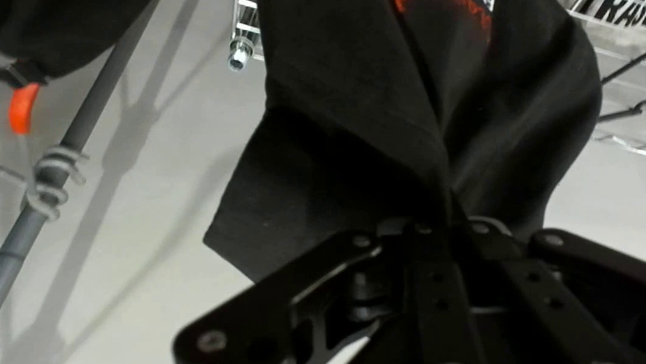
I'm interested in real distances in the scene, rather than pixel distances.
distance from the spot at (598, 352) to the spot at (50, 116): 97.9cm.
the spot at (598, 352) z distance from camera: 7.3cm.
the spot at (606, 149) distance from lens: 93.0cm.
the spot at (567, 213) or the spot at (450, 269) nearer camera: The spot at (450, 269).
